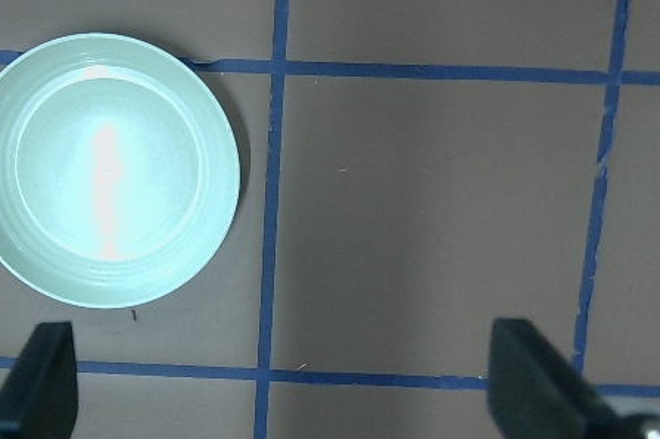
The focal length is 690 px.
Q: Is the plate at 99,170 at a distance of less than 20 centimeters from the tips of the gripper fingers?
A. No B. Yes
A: A
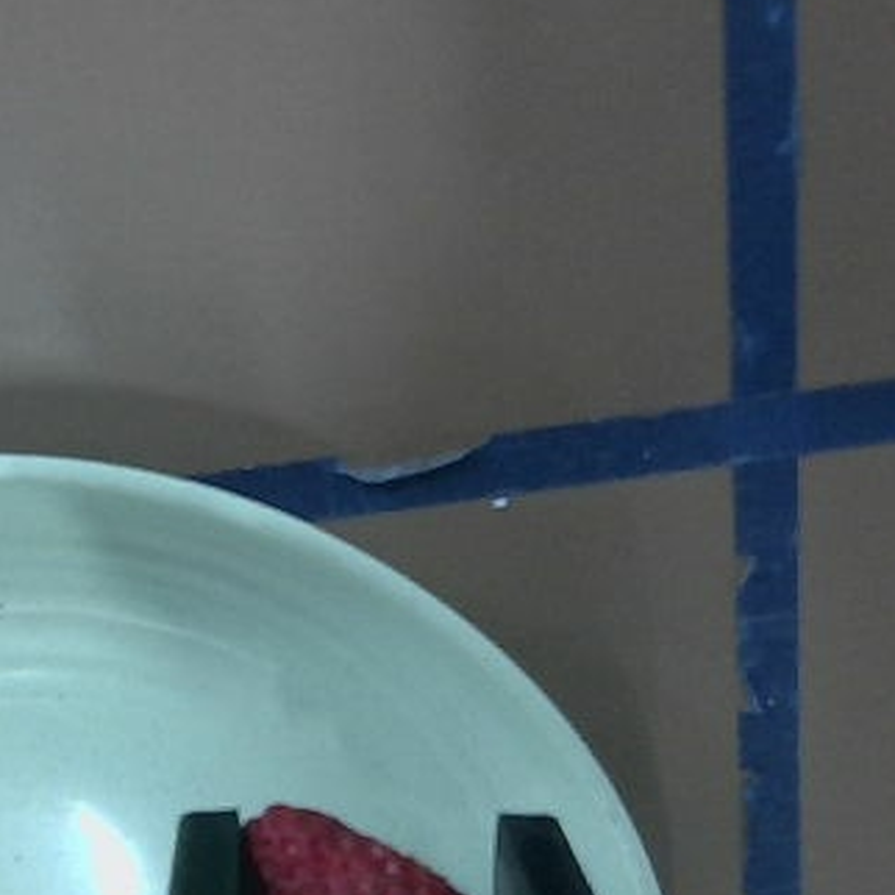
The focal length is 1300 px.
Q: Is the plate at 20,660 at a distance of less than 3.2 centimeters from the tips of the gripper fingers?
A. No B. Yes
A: A
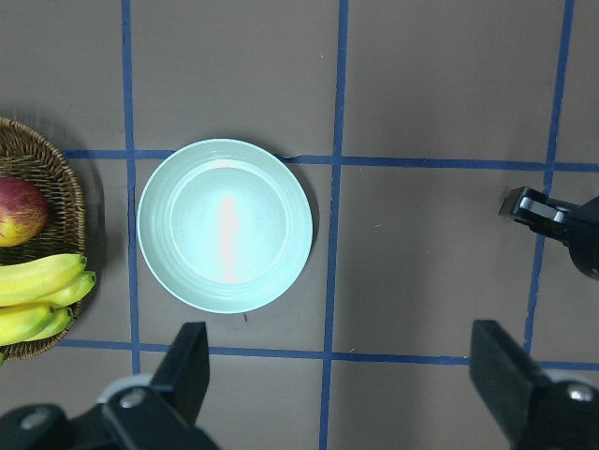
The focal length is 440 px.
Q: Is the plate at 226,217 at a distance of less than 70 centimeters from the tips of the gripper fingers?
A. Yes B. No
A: A
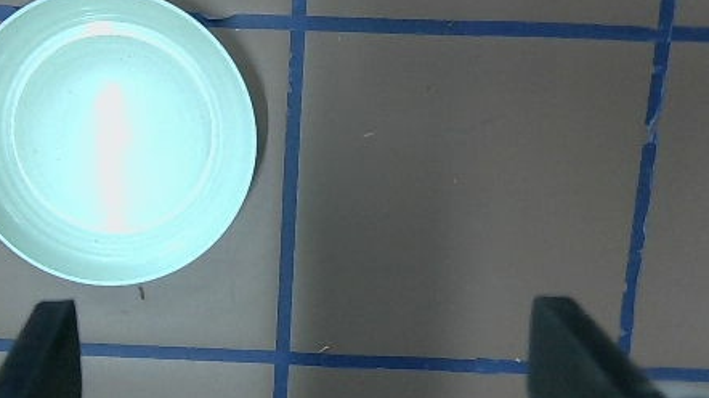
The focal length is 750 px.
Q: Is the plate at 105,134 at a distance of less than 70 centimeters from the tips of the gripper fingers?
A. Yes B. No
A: A
